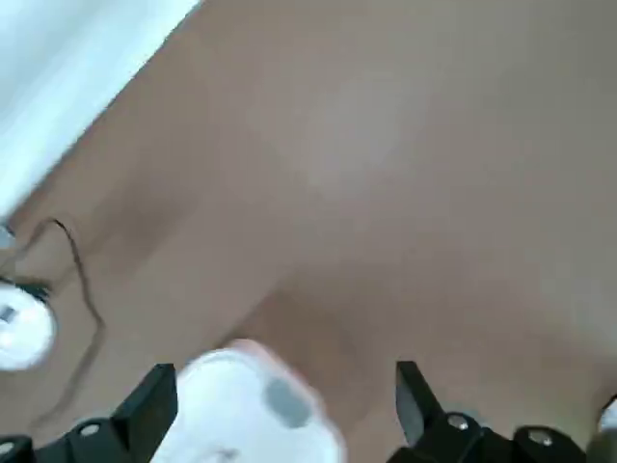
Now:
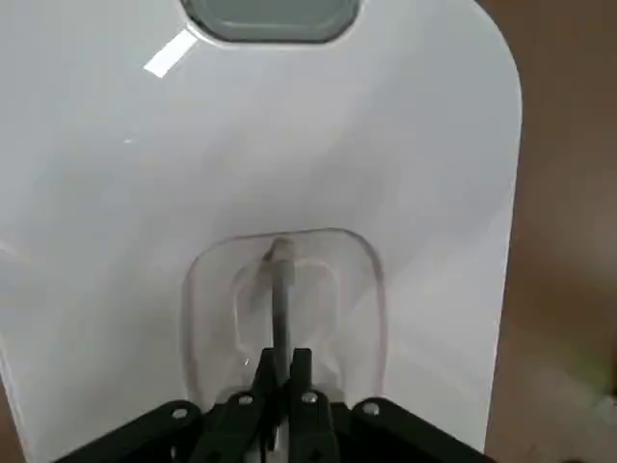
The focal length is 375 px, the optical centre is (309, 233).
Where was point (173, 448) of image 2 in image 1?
on the gripper
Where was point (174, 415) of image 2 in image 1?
on the gripper
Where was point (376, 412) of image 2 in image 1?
on the gripper
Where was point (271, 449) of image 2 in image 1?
on the gripper
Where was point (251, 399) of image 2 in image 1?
on the gripper
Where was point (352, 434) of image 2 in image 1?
on the gripper
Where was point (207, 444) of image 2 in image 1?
on the gripper
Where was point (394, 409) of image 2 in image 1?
on the gripper
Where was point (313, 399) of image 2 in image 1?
on the gripper
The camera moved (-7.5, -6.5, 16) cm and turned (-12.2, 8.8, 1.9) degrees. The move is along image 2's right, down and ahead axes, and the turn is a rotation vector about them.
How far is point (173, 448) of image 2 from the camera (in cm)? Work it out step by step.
Same point in image 1: it moves with the camera, so can't triangulate
Depth by eye: about 9.7 cm
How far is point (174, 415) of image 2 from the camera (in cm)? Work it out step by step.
Same point in image 1: it moves with the camera, so can't triangulate
Depth by eye: about 10.2 cm
